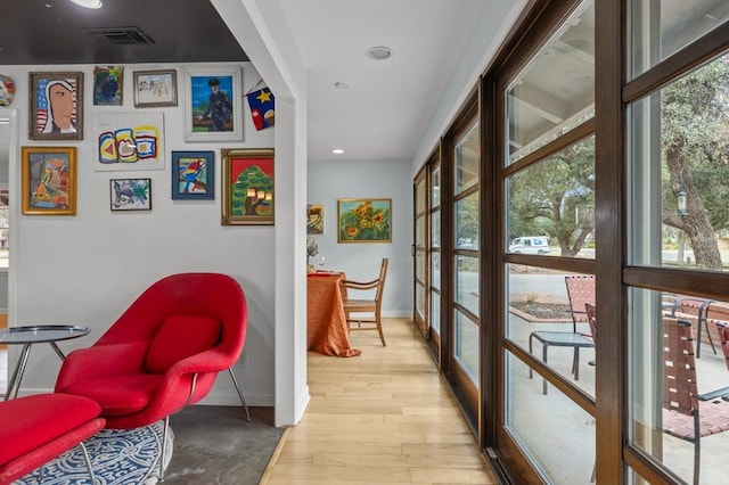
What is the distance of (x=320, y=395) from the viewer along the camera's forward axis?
9.95 ft

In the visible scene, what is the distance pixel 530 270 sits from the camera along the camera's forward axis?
1.81 metres

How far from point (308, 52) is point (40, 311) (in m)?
2.55

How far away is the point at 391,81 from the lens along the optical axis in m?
3.18

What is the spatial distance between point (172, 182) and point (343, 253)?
3.60 metres

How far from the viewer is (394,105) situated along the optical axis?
3.75 m

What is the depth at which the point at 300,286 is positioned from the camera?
2717 mm

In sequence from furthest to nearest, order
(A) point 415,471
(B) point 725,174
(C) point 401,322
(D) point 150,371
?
(C) point 401,322 → (D) point 150,371 → (A) point 415,471 → (B) point 725,174

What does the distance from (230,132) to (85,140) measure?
1019 mm

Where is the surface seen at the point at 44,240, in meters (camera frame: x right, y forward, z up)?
(-2.21, 2.90, 0.01)

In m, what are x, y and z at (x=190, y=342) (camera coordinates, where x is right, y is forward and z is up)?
(-1.01, 2.43, -0.58)

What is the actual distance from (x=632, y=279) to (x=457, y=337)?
2573mm

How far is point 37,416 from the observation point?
5.13ft

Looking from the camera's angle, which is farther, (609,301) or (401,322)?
(401,322)

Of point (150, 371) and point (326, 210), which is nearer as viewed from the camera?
point (150, 371)

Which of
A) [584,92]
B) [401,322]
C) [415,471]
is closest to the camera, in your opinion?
[584,92]

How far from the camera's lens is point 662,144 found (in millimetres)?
973

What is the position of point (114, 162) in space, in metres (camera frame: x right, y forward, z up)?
(-1.72, 2.88, 0.55)

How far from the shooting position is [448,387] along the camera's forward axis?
3193 mm

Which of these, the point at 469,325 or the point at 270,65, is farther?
the point at 469,325

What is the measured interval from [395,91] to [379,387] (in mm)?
2355

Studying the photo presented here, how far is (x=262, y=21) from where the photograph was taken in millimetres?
1825

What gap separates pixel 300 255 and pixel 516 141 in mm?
1467
